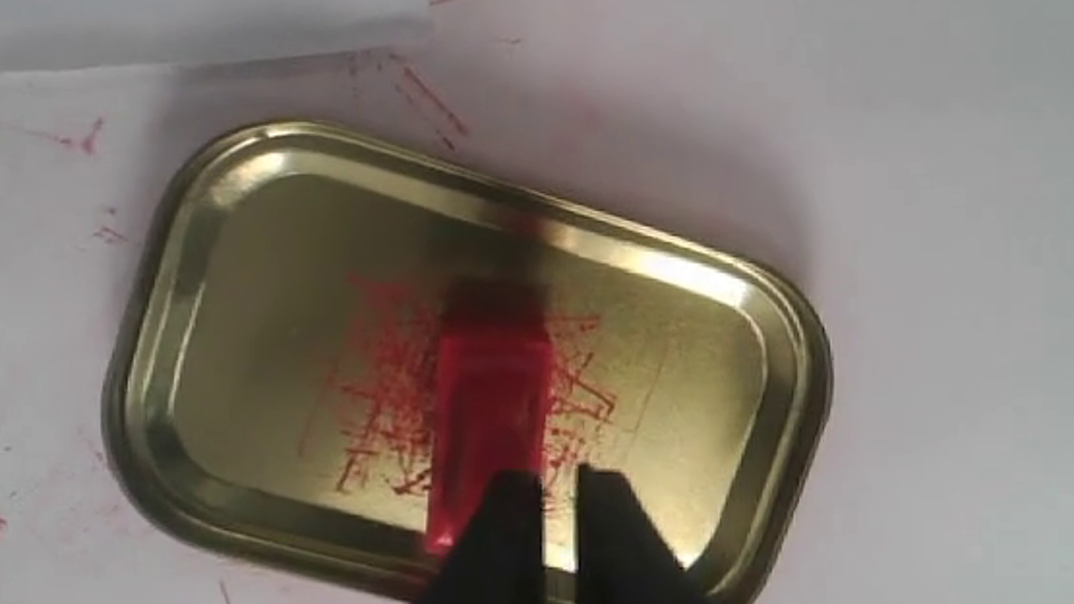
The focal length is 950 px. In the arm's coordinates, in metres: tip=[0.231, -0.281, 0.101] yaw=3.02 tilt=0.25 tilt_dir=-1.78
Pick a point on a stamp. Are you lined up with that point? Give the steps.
Stamp: pixel (492, 376)
Where the gripper would land: (547, 431)
Gap right in the image ≈ -0.010 m
Gap up in the image ≈ 0.010 m
Image right, in the arm's axes = (cos(yaw), sin(yaw)) = (cos(3.02), sin(3.02)) = (-0.993, 0.121)
Image up, in the arm's axes = (-sin(yaw), cos(yaw)) = (-0.121, -0.993)
Move = gap right × image right + gap up × image up = -0.010 × (-0.993, 0.121) + 0.010 × (-0.121, -0.993) = (0.009, -0.011) m
New position = tip + move = (0.231, -0.281) + (0.009, -0.011) = (0.240, -0.292) m
Distance to move = √(0.009² + (-0.011)²) = 0.014 m
Lined up (within 0.02 m)? 0.014 < 0.02, so yes
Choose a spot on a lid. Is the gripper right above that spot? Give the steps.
Lid: pixel (148, 351)
Where the gripper would land: (547, 431)
Gap right in the image ≈ -0.074 m
Gap up in the image ≈ 0.012 m
Image right, in the arm's axes = (cos(yaw), sin(yaw)) = (cos(3.02), sin(3.02)) = (-0.993, 0.121)
Image up, in the arm's axes = (-sin(yaw), cos(yaw)) = (-0.121, -0.993)
Move = gap right × image right + gap up × image up = -0.074 × (-0.993, 0.121) + 0.012 × (-0.121, -0.993) = (0.072, -0.021) m
New position = tip + move = (0.231, -0.281) + (0.072, -0.021) = (0.303, -0.302) m
Distance to move = √(0.072² + (-0.021)²) = 0.075 m
Lined up (within 0.02 m)? 0.075 ≥ 0.02, so no
